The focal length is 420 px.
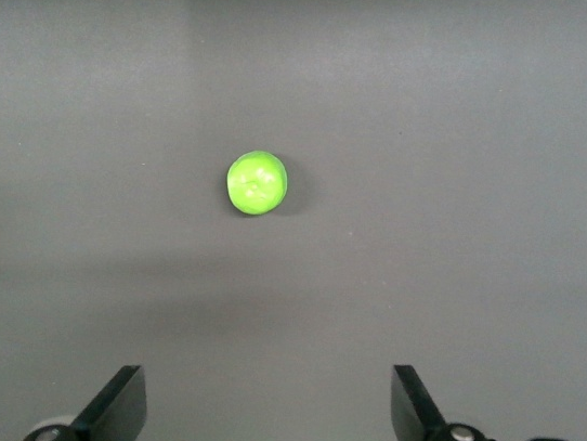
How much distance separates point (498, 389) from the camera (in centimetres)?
63.1

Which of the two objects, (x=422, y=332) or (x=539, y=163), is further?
(x=422, y=332)

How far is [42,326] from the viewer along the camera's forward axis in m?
0.61

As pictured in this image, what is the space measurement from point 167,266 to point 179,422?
25.9 cm

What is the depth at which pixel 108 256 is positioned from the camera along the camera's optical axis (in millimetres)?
585

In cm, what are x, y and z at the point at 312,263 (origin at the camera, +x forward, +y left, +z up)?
(58.7, -2.6, -6.1)

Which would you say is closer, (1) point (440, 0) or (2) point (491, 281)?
(1) point (440, 0)

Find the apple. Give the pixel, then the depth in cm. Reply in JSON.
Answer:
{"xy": [257, 182], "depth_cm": 49.5}

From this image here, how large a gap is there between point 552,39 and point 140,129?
0.53 m

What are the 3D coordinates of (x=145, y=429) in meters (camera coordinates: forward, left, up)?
(0.648, 0.235, -0.332)

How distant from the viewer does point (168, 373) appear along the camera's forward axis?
626 mm

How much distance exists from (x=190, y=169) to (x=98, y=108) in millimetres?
140

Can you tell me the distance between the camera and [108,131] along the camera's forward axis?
54.8cm

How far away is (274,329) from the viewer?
610mm

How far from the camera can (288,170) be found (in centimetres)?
55.9

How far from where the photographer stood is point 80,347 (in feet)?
2.02

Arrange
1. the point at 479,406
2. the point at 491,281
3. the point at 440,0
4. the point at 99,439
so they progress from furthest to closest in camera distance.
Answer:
1. the point at 479,406
2. the point at 491,281
3. the point at 440,0
4. the point at 99,439

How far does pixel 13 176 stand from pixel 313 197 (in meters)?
0.41
